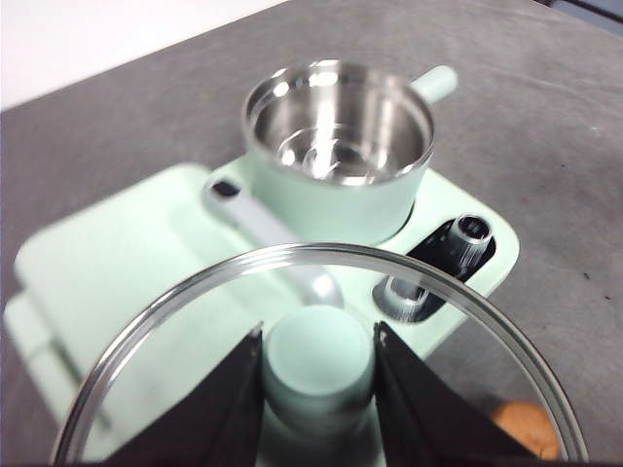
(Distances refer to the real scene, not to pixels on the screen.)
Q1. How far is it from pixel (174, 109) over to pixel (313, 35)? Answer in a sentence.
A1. The Euclidean distance from pixel (174, 109) to pixel (313, 35) measures 0.270m.

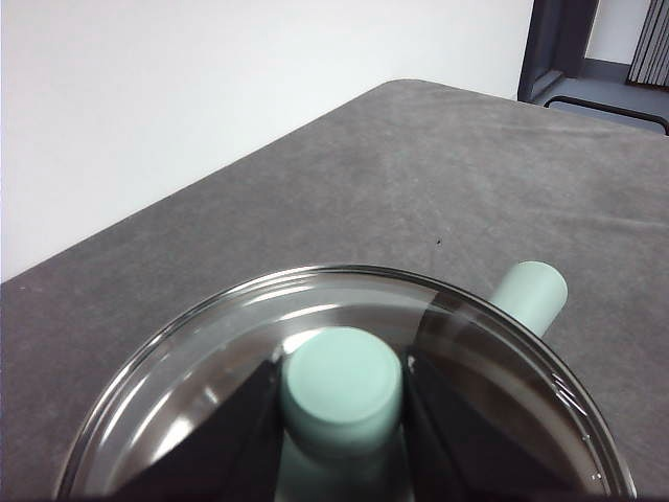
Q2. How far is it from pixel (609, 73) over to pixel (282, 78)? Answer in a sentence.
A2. The Euclidean distance from pixel (609, 73) to pixel (282, 78) measures 2.973m.

